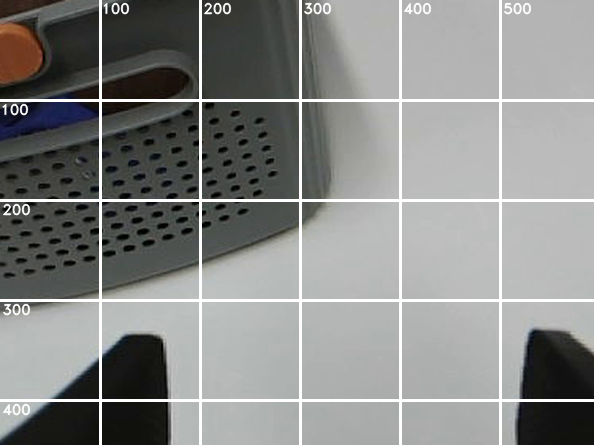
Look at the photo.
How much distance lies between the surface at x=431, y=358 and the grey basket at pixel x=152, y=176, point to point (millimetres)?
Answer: Approximately 164 mm.
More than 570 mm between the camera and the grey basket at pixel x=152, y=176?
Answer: No
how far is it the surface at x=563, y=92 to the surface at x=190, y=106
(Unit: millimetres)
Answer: I'd say 263 mm.
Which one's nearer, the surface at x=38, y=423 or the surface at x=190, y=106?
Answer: Going with the surface at x=38, y=423.
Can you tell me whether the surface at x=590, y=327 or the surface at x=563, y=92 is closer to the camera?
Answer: The surface at x=590, y=327, it seems.
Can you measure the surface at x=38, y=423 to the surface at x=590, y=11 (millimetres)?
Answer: They're about 532 mm apart.
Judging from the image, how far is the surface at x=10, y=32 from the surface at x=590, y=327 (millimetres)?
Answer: Roughly 297 mm.
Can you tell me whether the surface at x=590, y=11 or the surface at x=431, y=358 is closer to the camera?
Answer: The surface at x=431, y=358 is closer to the camera.
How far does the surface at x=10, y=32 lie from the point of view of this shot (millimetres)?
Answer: It's about 286 mm away.
